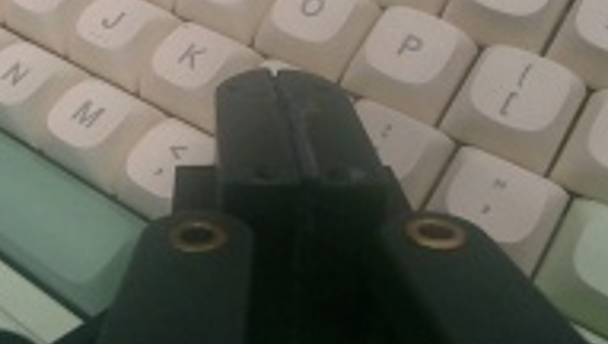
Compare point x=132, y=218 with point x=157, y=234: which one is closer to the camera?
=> point x=157, y=234
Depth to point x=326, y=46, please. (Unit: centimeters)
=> 12.1 cm
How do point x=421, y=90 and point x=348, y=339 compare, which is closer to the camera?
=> point x=348, y=339
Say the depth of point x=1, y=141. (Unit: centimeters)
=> 12.1 cm
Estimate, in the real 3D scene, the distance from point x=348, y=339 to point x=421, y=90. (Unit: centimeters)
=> 4.8 cm
